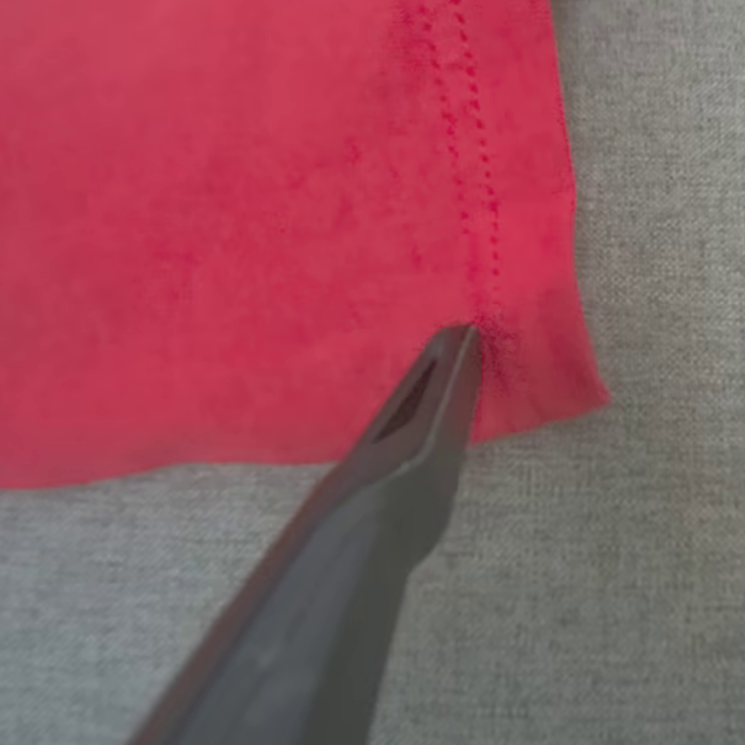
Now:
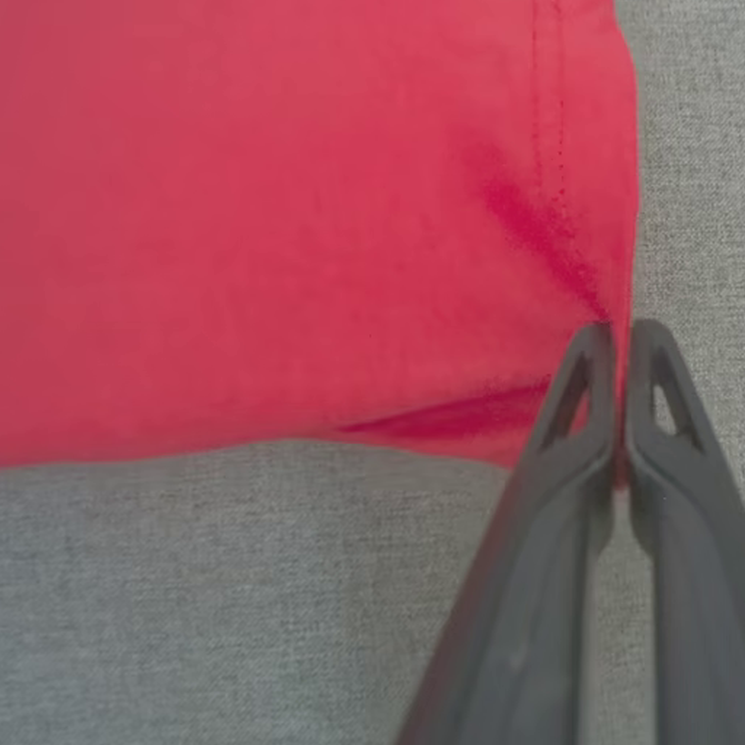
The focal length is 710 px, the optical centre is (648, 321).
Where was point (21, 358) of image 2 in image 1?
out of view
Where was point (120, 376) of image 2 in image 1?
out of view
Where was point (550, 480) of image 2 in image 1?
on the gripper
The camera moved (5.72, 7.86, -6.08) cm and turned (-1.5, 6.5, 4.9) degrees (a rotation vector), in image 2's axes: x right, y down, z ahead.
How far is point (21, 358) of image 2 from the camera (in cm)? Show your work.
Same point in image 1: out of view, so can't triangulate
Depth by eye ≈ 14.9 cm
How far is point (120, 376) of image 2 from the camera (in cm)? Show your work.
Same point in image 1: out of view, so can't triangulate
Depth by eye ≈ 15.1 cm
